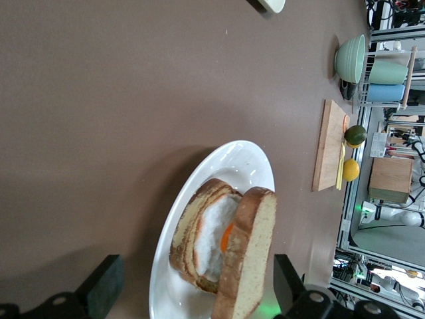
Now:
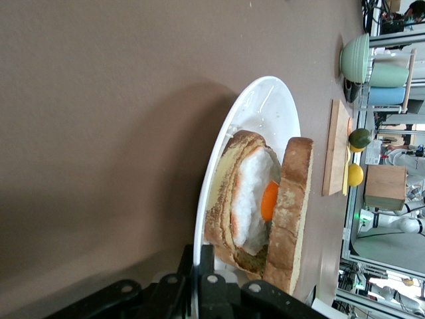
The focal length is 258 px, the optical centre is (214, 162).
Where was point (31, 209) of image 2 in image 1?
[41, 216]
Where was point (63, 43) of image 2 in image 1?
[62, 98]
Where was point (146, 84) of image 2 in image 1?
[127, 117]
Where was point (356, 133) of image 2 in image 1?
[352, 130]
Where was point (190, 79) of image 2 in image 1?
[167, 106]
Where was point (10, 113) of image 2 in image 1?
[26, 152]
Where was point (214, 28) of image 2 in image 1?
[190, 60]
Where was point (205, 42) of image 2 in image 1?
[181, 73]
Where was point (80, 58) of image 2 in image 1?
[74, 107]
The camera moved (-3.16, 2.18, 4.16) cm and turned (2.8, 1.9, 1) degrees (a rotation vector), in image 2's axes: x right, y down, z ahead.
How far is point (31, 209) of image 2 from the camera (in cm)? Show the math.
Match in image 1: (41, 216)
Lens distortion: small
Corrected for the turn = (41, 216) rotated by (-2.8, -1.9, -1) degrees = (27, 234)
Shift in y = 234 - 209 = 25 px
Pixels from centre = 234 - 162 = 72 px
Depth = (focal length · move down - pixels from centre · move ahead) / shift = (258 · 2.18 - 72 · 4.16) / 25 = (562.44 - 299.52) / 25 = 262.92 / 25 = 10.5 cm
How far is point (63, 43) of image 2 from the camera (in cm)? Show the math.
Match in image 1: (62, 98)
Lens distortion: small
Corrected for the turn = (62, 98) rotated by (-2.8, -1.9, -1) degrees = (51, 113)
Shift in y = 113 - 43 = 70 px
Pixels from centre = 113 - 162 = -49 px
Depth = (focal length · move down - pixels from centre · move ahead) / shift = (258 · 2.18 - (-49) · 4.16) / 70 = (562.44 - (-203.84)) / 70 = 766.28 / 70 = 10.9 cm
